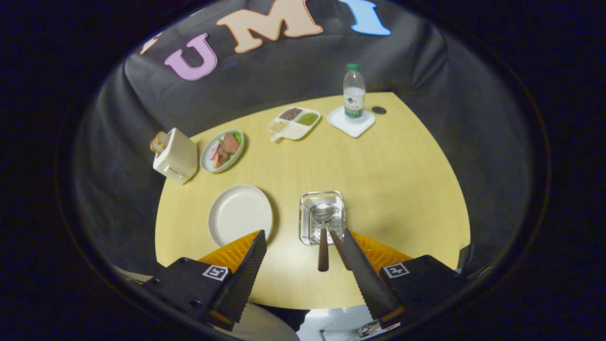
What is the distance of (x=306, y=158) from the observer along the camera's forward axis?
42.1 cm

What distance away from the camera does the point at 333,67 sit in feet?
1.58

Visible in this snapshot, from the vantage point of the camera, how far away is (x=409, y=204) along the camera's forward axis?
0.948ft

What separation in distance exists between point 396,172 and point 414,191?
72mm

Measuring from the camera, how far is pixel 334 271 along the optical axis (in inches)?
10.09

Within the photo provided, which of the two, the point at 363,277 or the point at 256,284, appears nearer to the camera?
the point at 363,277

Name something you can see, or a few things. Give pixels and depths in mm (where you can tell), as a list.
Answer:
- white coaster [351,121]: 439 mm
- cream plate [240,215]: 366 mm
- water bottle [353,94]
- toaster [175,155]: 404 mm
- wire cutlery holder [323,217]
- fork [339,246]

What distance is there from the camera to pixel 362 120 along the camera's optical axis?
0.44 m

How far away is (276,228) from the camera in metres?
0.34

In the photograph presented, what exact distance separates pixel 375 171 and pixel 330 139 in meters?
0.17

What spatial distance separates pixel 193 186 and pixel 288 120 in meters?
0.46

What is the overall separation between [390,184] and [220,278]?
365 millimetres

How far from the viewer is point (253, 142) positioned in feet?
1.69

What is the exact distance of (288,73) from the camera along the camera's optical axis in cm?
51.1

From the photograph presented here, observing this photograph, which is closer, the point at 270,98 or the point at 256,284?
the point at 256,284

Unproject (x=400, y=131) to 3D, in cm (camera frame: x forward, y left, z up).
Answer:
(40.2, -29.1, 16.2)

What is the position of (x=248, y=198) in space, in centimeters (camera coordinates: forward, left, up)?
(38.3, 15.3, -6.6)

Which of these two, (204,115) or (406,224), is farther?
(204,115)
